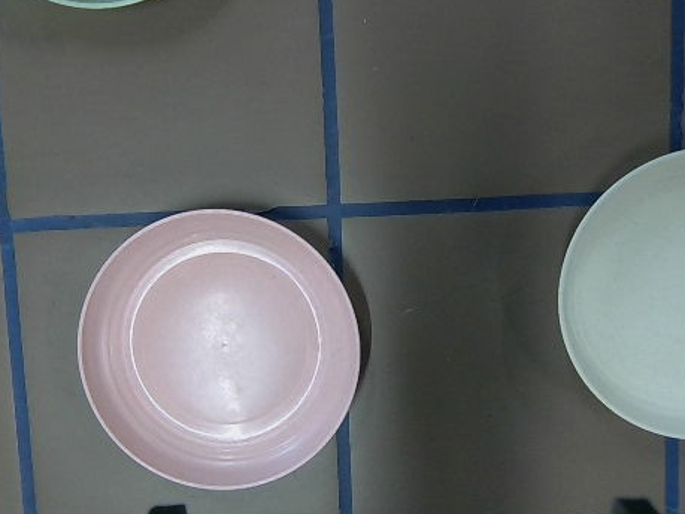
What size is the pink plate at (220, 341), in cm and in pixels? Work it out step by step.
Actual size ≈ 20.5 cm
Edge pixels: (118, 249), (318, 449)
Apparent size = √((318 − 118)² + (449 − 249)²) = 283 px
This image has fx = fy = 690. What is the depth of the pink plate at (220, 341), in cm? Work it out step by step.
Distance from the camera = focal length × actual size / apparent size = 690 × 20.5 / 283 = 50.0 cm
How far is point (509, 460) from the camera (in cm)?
51.6
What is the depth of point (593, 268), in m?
0.490
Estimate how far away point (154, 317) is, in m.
0.512
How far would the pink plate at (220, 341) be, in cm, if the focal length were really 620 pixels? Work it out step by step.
Distance from the camera = focal length × actual size / apparent size = 620 × 20.5 / 283 = 44.9 cm
